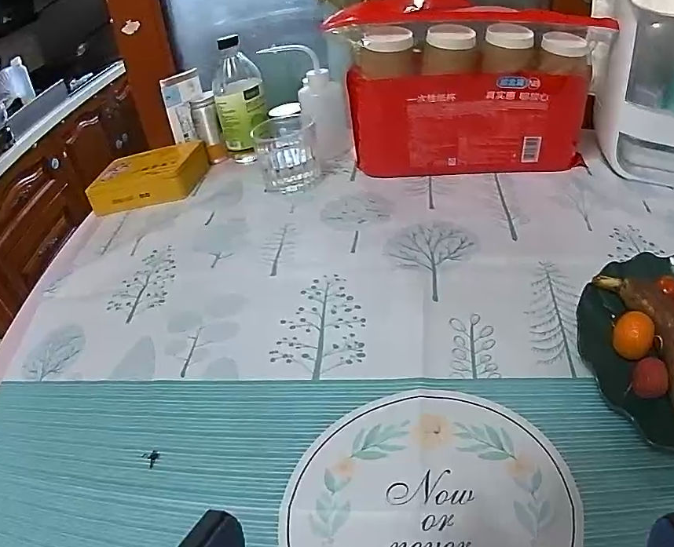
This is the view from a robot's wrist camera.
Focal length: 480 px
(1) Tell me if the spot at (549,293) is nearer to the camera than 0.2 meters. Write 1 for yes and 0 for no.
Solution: 0
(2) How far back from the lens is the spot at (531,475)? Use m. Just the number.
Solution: 0.284
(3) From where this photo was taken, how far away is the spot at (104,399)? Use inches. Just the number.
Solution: 16.2
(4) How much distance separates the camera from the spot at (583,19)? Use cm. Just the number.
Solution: 45.4
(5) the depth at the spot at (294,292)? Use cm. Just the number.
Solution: 47.0
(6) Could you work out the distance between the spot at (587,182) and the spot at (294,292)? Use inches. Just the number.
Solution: 15.3
